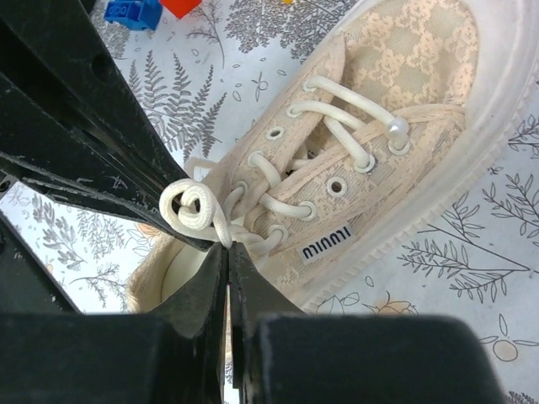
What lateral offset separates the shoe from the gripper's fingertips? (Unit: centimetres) 6.2 centimeters to the right or so.
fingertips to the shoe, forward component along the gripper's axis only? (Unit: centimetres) 3.8 centimeters more.
